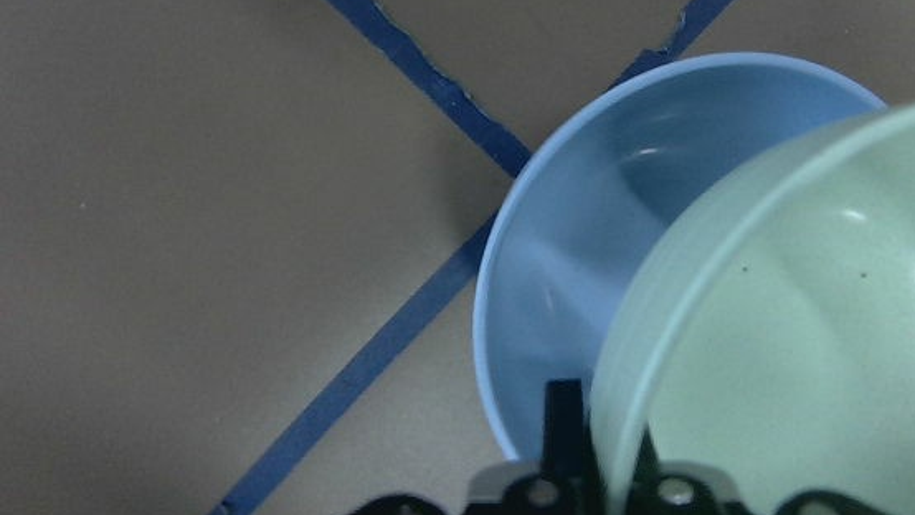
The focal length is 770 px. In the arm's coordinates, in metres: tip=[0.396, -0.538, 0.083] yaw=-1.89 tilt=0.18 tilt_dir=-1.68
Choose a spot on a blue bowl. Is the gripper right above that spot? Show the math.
Blue bowl: at (615, 177)
Spot straight below the gripper: (530, 328)
Error right in the image: about 0.029 m
Error up in the image: about 0.044 m
Image right, in the arm's axes = (cos(yaw), sin(yaw)) = (cos(-1.89), sin(-1.89)) = (-0.314, -0.949)
Image up, in the arm's axes = (-sin(yaw), cos(yaw)) = (0.949, -0.314)
Move = error right * image right + error up * image up = 0.029 * (-0.314, -0.949) + 0.044 * (0.949, -0.314) = (0.033, -0.041) m
Goal = tip + move = (0.396, -0.538) + (0.033, -0.041) = (0.429, -0.579) m
Length of the move = sqrt(0.033^2 + (-0.041)^2) = 0.053 m
Lined up (within 0.02 m)? 0.053 >= 0.02, so no
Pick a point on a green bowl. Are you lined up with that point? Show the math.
Green bowl: at (838, 326)
Spot straight below the gripper: (530, 328)
Error right in the image: about 0.079 m
Error up in the image: about 0.005 m
Image right, in the arm's axes = (cos(yaw), sin(yaw)) = (cos(-1.89), sin(-1.89)) = (-0.314, -0.949)
Image up, in the arm's axes = (-sin(yaw), cos(yaw)) = (0.949, -0.314)
Move = error right * image right + error up * image up = 0.079 * (-0.314, -0.949) + 0.005 * (0.949, -0.314) = (-0.020, -0.077) m
Goal = tip + move = (0.396, -0.538) + (-0.020, -0.077) = (0.376, -0.615) m
Length of the move = sqrt((-0.020)^2 + (-0.077)^2) = 0.080 m
Lined up (within 0.02 m)? 0.080 >= 0.02, so no
